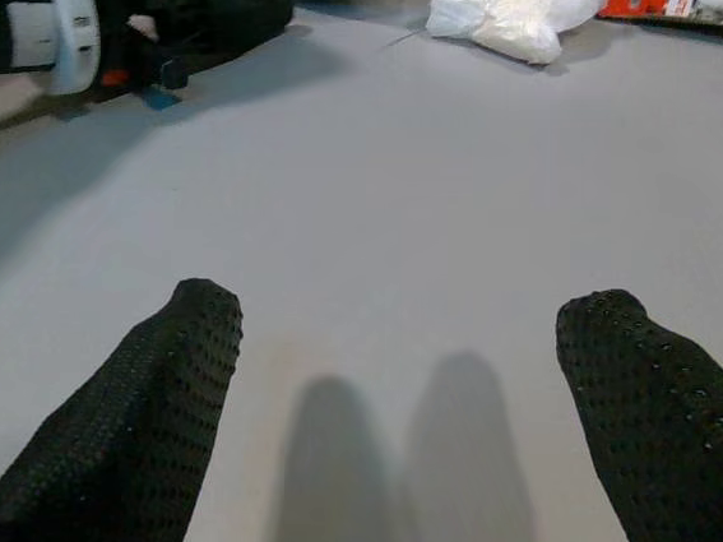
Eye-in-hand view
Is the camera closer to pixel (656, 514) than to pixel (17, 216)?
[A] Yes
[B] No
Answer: A
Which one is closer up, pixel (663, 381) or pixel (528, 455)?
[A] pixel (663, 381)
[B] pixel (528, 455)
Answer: A
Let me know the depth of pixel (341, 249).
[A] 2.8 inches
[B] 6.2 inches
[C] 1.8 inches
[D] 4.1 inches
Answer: B
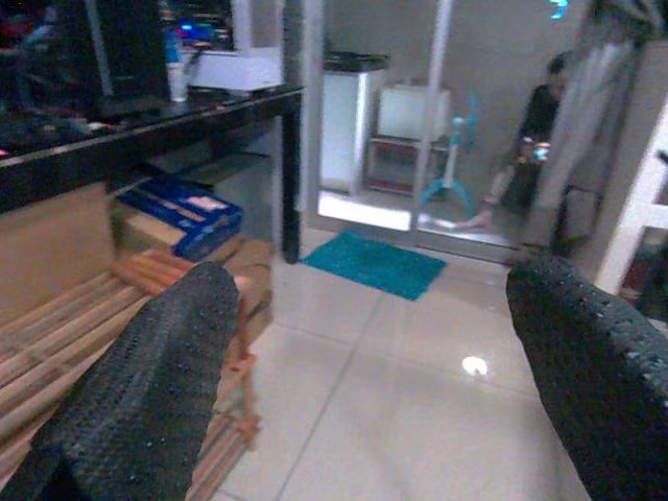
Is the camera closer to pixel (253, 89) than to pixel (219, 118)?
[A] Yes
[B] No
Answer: B
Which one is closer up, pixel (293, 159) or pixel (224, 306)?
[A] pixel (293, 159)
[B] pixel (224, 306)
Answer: B
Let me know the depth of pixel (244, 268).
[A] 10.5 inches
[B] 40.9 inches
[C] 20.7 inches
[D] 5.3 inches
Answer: B
